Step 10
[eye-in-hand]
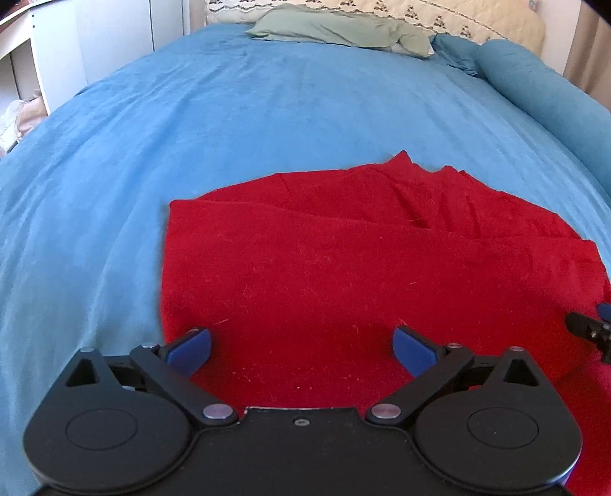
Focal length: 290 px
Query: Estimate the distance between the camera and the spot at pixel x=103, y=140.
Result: 0.261 m
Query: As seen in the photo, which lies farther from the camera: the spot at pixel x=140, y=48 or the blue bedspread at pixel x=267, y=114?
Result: the spot at pixel x=140, y=48
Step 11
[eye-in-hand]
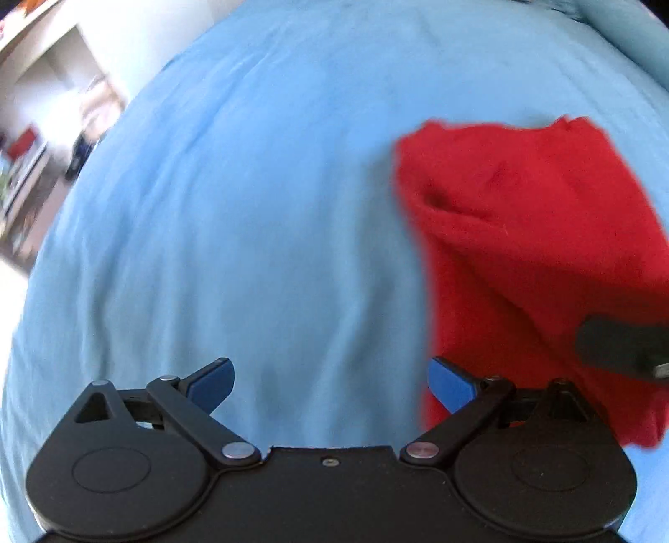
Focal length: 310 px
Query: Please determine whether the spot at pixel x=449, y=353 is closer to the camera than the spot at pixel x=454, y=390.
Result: no
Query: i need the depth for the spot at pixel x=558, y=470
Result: 0.043 m
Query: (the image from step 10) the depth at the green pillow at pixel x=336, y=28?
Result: 0.718 m
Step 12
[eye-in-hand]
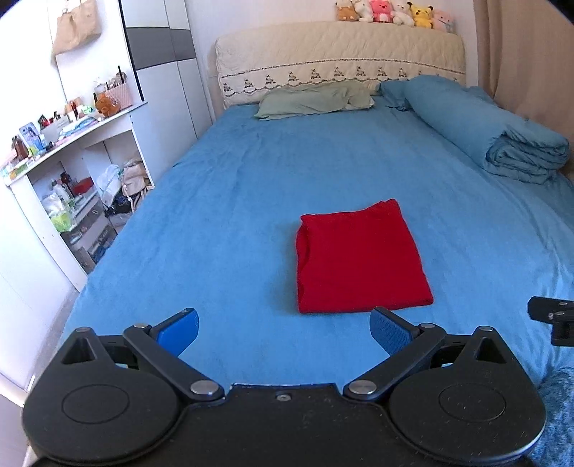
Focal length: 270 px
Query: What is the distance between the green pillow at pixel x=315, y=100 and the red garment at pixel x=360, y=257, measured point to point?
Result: 1.178 m
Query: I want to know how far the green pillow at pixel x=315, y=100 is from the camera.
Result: 1.292 m
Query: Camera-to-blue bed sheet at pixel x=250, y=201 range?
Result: 0.700 m
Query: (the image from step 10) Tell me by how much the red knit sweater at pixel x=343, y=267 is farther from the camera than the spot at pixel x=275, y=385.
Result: 0.038 m
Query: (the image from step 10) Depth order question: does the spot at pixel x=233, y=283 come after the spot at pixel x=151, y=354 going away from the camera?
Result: yes
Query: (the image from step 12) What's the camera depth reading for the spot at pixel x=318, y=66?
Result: 1.466 m
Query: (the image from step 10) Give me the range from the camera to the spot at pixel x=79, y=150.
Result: 0.249 m
